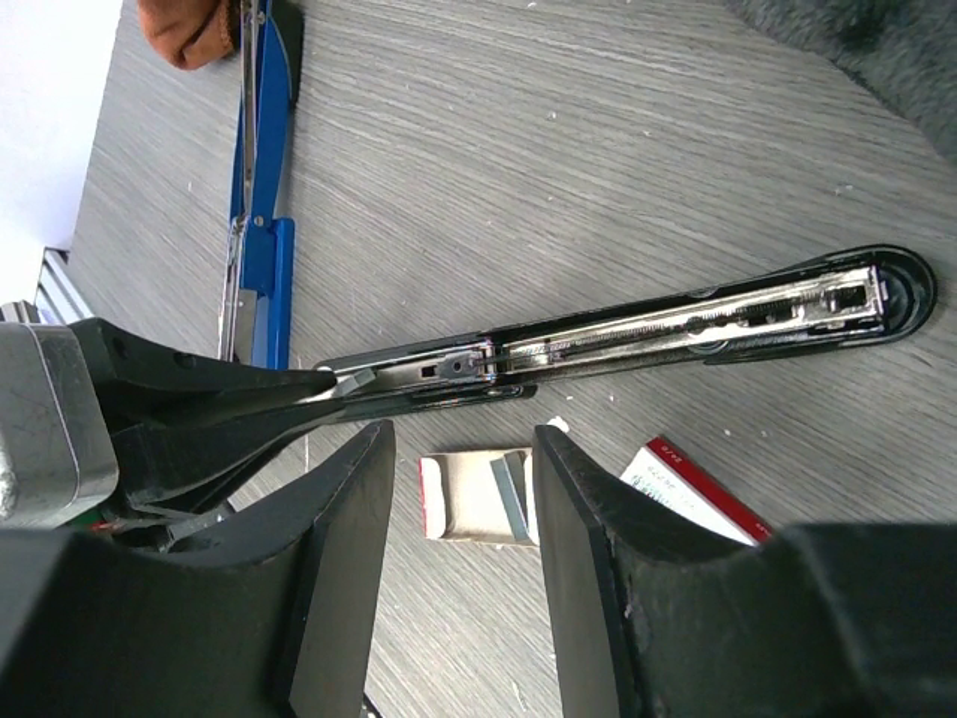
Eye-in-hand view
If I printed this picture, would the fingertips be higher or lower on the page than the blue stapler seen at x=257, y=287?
lower
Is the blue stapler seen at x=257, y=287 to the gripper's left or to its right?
left
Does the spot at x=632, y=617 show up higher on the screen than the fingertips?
no
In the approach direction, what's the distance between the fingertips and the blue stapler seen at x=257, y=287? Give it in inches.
7.2 inches
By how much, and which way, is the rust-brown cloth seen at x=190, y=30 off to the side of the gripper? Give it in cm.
18.6 centimetres left
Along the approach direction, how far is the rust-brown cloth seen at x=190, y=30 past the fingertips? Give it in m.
0.341 metres
